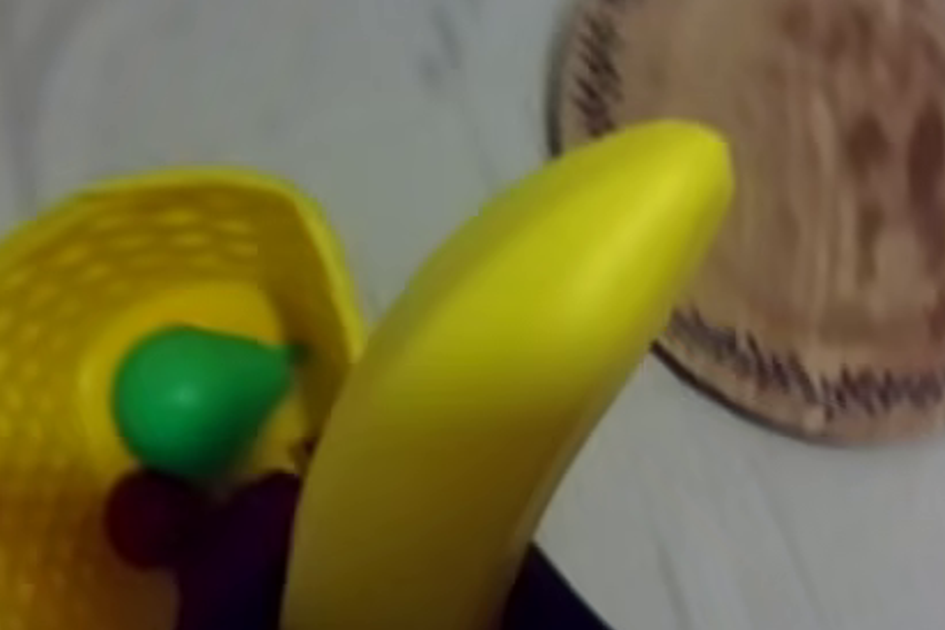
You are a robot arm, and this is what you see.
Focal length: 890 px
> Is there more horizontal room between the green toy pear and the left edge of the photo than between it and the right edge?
no
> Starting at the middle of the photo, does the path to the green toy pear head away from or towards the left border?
towards
